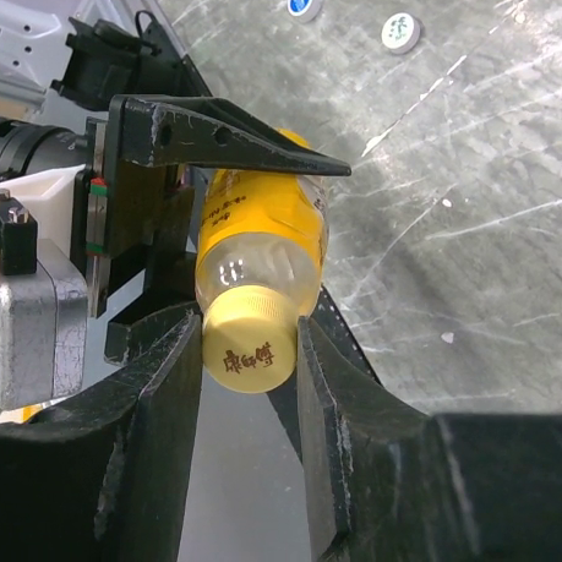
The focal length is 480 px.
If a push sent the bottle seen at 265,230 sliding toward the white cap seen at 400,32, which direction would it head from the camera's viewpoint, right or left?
Right
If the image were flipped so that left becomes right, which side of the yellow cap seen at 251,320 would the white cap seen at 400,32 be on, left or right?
Left
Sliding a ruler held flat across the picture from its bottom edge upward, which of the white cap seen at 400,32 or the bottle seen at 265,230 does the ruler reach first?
The bottle
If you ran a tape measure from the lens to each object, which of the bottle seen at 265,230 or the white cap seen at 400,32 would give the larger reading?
The white cap
